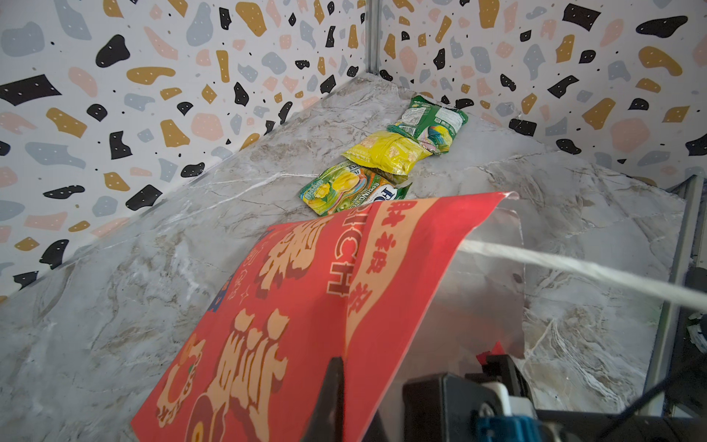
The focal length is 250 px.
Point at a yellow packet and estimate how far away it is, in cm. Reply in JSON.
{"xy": [386, 151], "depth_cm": 44.0}
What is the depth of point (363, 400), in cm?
7.1
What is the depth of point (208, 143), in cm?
51.3
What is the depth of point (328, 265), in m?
0.132
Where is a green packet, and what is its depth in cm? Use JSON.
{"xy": [431, 123], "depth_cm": 49.8}
